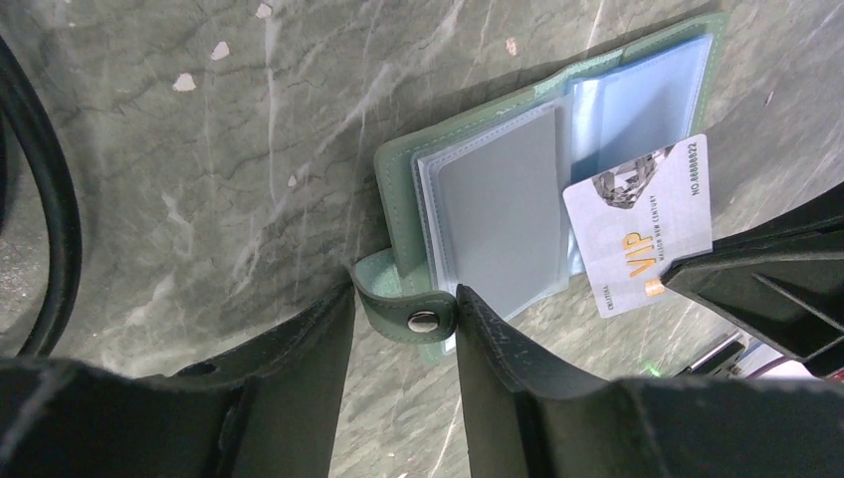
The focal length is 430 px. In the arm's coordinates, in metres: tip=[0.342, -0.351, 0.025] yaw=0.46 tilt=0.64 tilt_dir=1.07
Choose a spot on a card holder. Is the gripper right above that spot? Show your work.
Card holder: pixel (408, 309)
Where the gripper would land: (403, 292)
Error right in the image ≈ -0.007 m
Error up in the image ≈ 0.007 m, ignoring height (the point only appears below the landing spot because of the viewpoint)
Image right, in the arm's axes = (cos(yaw), sin(yaw)) = (cos(0.46), sin(0.46)) = (0.896, 0.444)
Image up, in the arm's axes = (-sin(yaw), cos(yaw)) = (-0.444, 0.896)
Move = error right · image right + error up · image up = -0.007 · (0.896, 0.444) + 0.007 · (-0.444, 0.896) = (-0.009, 0.003) m
New position = tip + move = (0.342, -0.351) + (-0.009, 0.003) = (0.333, -0.348) m
Length of the move = √((-0.009)² + 0.003²) = 0.009 m
Lined up (within 0.02 m)? 0.009 < 0.02, so yes
